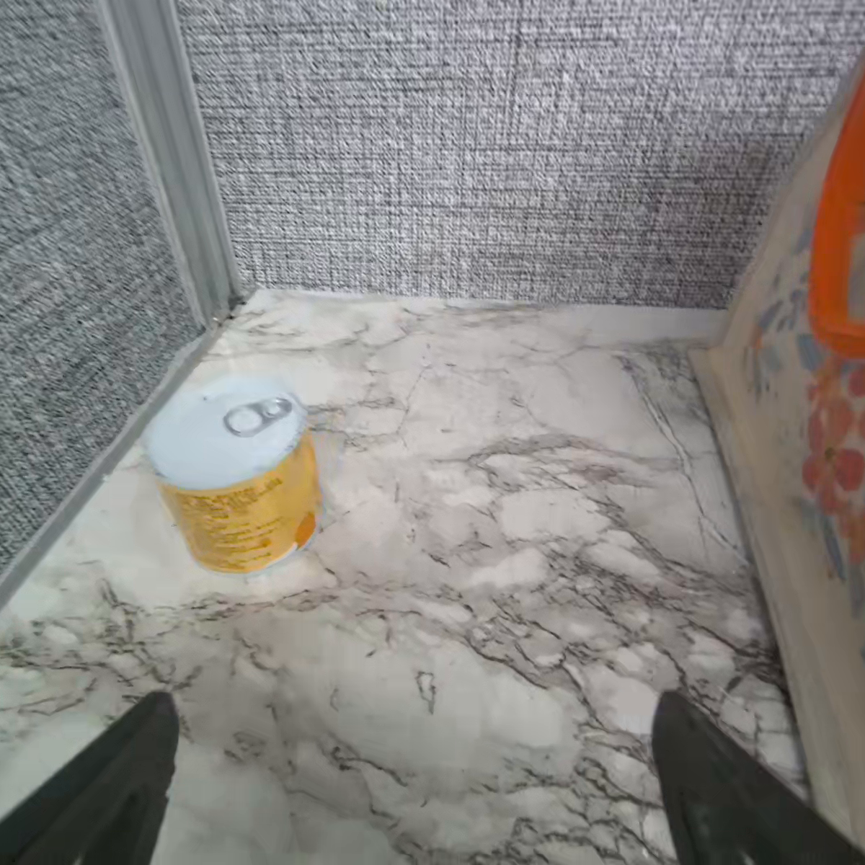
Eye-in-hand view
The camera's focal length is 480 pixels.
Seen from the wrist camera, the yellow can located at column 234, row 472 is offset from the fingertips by 7.2 cm to the left.
